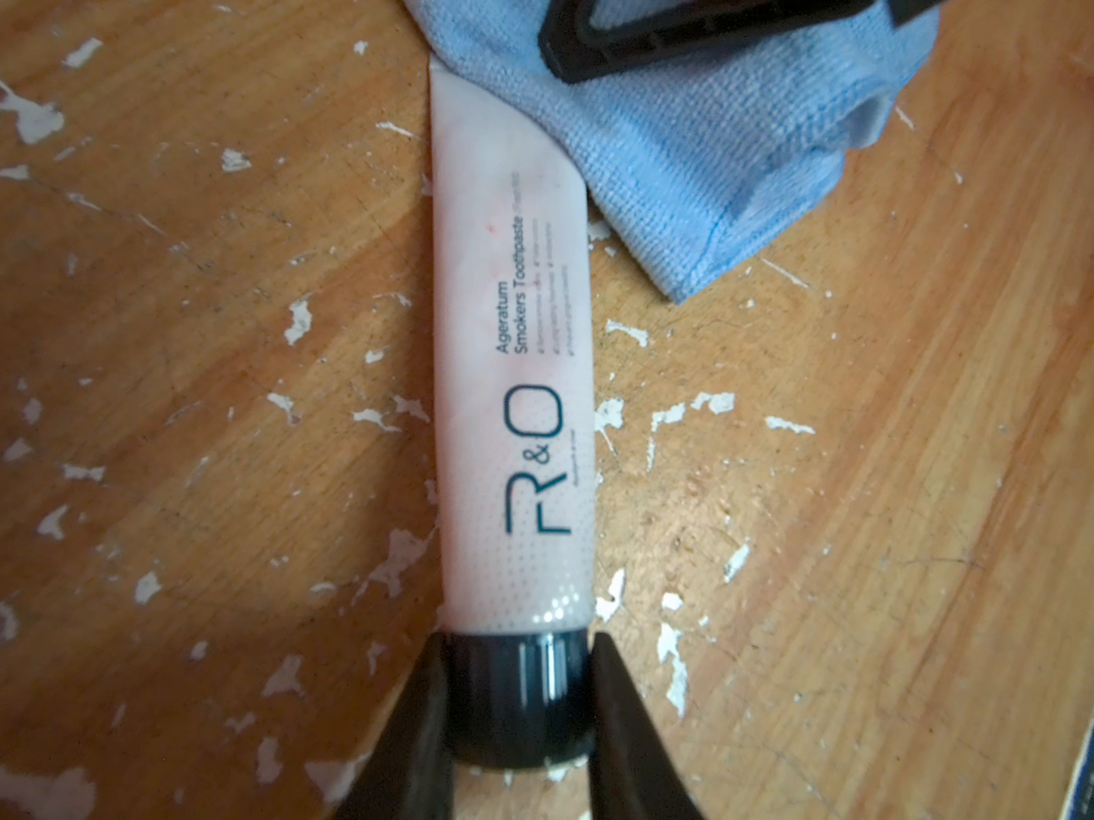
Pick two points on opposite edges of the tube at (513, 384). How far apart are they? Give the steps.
True span ≈ 14.5 cm
Edges: (509, 105), (520, 769)
Span in pixels = √((520 − 509)² + (769 − 105)²) = 664 px
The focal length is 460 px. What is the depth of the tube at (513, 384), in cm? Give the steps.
Distance from the camera = focal length × true span ÷ span in pixels = 460 × 14.5 ÷ 664 = 10.0 cm
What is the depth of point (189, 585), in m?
0.100
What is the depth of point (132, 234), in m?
0.110
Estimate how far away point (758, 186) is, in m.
0.127
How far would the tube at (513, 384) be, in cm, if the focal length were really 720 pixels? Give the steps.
Distance from the camera = focal length × true span ÷ span in pixels = 720 × 14.5 ÷ 664 = 15.7 cm
